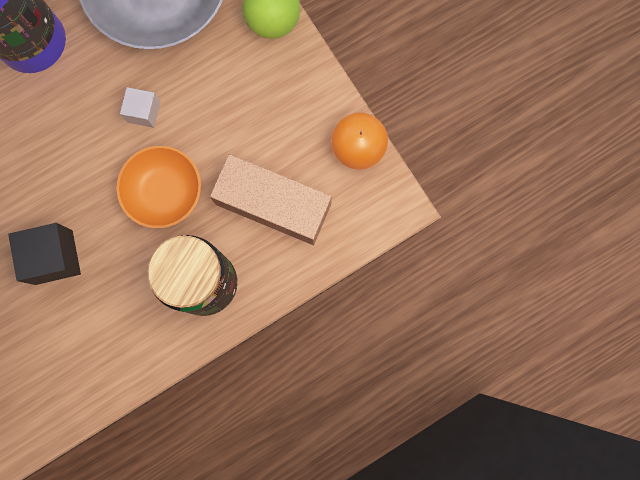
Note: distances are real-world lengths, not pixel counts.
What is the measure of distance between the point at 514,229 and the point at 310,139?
2.423ft

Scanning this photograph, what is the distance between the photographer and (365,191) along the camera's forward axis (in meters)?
0.907

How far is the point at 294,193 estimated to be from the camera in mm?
854

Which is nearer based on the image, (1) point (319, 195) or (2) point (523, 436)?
(1) point (319, 195)

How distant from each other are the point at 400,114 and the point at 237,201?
2.571 feet

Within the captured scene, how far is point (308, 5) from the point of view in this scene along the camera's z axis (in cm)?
159.2

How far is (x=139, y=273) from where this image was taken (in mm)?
894

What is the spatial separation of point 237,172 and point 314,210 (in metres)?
0.100

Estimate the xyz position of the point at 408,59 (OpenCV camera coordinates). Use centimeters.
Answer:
(18.9, -38.5, 157.4)

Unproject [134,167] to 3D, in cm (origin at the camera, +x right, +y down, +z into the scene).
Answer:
(-22.5, -8.8, 89.5)

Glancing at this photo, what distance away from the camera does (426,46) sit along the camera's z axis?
62.13 inches

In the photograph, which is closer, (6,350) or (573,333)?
(6,350)

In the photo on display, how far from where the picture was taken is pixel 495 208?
1.527m

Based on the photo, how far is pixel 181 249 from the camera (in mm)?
754

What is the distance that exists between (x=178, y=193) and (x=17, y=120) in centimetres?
22.5

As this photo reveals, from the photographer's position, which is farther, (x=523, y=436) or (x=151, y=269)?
(x=523, y=436)

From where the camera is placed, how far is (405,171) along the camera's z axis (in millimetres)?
911
